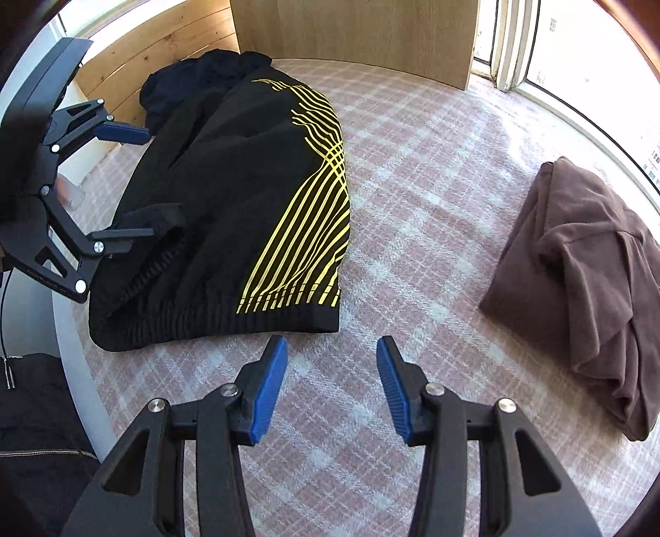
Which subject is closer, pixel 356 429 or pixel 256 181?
pixel 356 429

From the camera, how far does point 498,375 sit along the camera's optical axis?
127 mm

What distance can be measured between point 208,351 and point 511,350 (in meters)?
0.21

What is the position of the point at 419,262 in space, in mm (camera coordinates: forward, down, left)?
(167, -10, -61)

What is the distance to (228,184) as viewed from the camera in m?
0.19

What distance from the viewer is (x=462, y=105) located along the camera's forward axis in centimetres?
24.4

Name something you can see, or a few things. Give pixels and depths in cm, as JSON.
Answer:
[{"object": "black jacket", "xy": [215, 198], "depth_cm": 19.0}]

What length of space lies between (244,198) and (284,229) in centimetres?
4.8

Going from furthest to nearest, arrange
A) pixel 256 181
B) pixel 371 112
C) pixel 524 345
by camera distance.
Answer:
1. pixel 371 112
2. pixel 256 181
3. pixel 524 345

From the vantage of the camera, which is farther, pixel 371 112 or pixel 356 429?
pixel 371 112

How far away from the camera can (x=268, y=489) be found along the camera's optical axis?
119 mm

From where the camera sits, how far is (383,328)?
0.502 feet

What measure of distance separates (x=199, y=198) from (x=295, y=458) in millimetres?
211

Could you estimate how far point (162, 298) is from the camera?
173 mm

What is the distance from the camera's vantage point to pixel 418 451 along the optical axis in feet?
0.39

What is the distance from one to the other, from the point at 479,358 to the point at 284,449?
0.443ft

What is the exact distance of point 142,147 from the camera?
1.103ft

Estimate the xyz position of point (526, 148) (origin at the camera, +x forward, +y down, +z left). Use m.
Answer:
(0.201, -0.150, -0.230)
